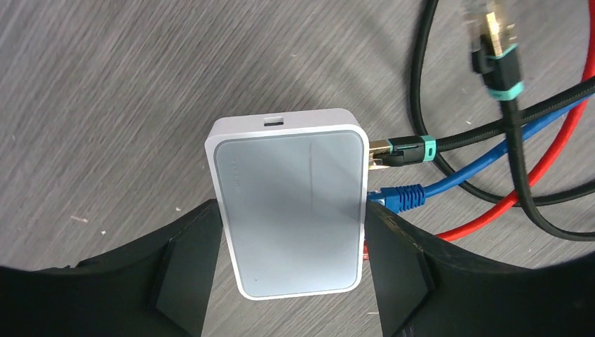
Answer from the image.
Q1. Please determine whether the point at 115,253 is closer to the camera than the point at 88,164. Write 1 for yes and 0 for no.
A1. 1

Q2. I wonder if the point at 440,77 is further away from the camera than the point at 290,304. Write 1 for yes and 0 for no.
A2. 0

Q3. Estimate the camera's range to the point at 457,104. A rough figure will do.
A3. 8 inches from the camera.

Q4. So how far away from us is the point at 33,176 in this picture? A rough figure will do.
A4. About 8 inches.

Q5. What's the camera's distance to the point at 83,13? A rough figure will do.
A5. Its depth is about 7 inches.

